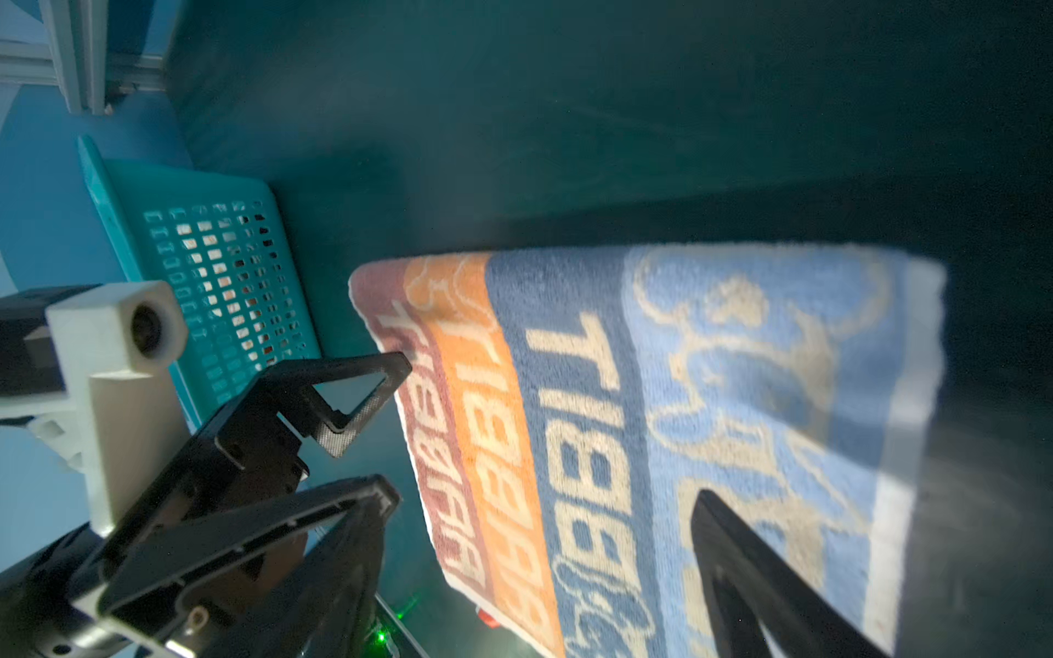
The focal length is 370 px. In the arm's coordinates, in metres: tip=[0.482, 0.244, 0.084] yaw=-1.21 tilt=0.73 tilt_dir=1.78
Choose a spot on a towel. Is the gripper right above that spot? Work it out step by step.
Towel: pixel (623, 378)
Where the gripper would land: (625, 412)
Offset right in the picture ≈ -0.001 m
Offset up in the picture ≈ 0.013 m
Picture right, in the arm's axes = (cos(yaw), sin(yaw)) = (cos(-1.21), sin(-1.21)) = (0.353, -0.936)
Picture up, in the arm's axes = (-sin(yaw), cos(yaw)) = (0.936, 0.353)
Move = offset right · picture right + offset up · picture up = -0.001 · (0.353, -0.936) + 0.013 · (0.936, 0.353) = (0.012, 0.006) m
New position = tip + move = (0.482, 0.244) + (0.012, 0.006) = (0.494, 0.250) m
Length of the move = √(0.012² + 0.006²) = 0.013 m
Lined up (within 0.02 m)? 0.013 < 0.02, so yes
